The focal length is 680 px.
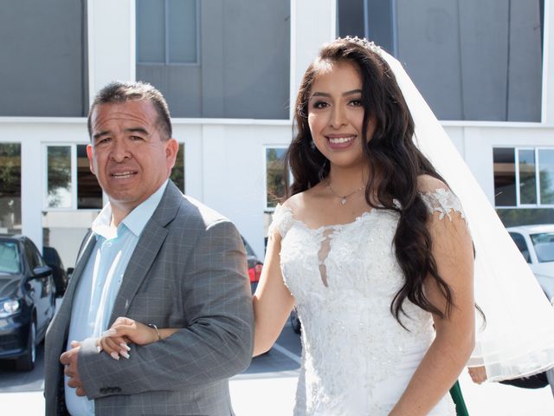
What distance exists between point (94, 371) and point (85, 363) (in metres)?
0.04

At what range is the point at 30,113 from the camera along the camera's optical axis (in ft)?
51.2

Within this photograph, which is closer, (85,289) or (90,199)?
(85,289)

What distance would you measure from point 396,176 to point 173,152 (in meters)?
0.89

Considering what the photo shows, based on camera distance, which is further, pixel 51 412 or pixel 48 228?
pixel 48 228

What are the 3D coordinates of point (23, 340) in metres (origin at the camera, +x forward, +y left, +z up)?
(7.95, 2.95, -1.54)

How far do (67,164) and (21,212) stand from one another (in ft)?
4.87

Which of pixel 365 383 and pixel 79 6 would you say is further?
pixel 79 6

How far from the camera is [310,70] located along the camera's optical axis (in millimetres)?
2559

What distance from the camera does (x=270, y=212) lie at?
633 inches

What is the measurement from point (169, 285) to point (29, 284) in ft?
22.2

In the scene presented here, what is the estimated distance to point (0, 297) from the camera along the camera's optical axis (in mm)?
7797

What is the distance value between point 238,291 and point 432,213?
0.69 meters

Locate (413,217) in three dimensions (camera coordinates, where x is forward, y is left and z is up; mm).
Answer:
(2201, -441, -32)

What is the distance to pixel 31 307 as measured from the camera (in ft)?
27.0

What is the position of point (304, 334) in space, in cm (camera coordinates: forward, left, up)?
(252, -10, -47)

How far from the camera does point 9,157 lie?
15.4 metres

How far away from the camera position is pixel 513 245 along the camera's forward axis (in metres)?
2.66

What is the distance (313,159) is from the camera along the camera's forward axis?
9.21ft

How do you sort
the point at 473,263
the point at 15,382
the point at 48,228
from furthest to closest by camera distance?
1. the point at 48,228
2. the point at 15,382
3. the point at 473,263

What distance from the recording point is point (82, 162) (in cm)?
1568

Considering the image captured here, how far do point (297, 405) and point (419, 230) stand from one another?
32.8 inches

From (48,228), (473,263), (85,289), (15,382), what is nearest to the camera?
(473,263)
